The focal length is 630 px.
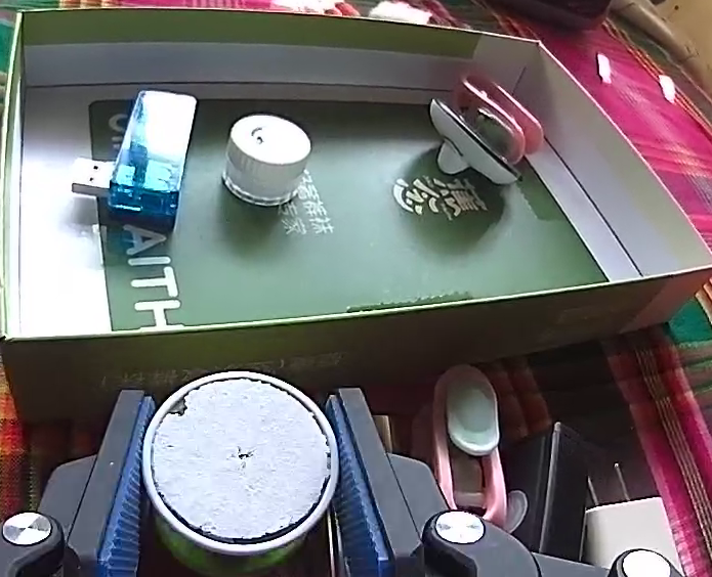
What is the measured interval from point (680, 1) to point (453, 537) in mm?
714

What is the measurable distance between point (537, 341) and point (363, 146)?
0.346 feet

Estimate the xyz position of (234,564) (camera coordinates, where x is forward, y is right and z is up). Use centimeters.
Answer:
(9.9, -1.9, -4.7)

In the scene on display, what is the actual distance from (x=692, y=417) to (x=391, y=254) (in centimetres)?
13.3

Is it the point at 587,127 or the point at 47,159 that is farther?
the point at 587,127

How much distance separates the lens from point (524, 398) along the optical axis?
19.4cm

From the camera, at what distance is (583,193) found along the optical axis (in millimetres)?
279

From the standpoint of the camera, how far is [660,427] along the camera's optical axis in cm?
20.5

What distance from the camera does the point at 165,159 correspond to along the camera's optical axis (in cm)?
18.8

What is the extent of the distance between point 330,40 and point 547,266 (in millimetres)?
128

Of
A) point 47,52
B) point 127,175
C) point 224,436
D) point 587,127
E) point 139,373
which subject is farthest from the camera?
point 587,127

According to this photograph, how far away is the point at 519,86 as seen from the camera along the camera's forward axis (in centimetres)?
30.9

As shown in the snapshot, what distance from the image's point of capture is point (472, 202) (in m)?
0.248

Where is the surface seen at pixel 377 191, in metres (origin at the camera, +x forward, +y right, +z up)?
(0.234, 0.008, 0.036)

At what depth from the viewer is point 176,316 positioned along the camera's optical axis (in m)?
0.170

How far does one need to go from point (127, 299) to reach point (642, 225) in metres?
0.208

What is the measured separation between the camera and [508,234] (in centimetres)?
24.2

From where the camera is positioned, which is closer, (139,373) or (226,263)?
(139,373)

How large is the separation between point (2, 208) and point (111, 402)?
0.054m

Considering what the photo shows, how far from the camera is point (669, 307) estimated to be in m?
0.227

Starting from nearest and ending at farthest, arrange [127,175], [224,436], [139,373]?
[224,436] → [139,373] → [127,175]

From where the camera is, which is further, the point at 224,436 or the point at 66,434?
the point at 66,434

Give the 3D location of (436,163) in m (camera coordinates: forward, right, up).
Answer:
(0.257, 0.034, 0.051)
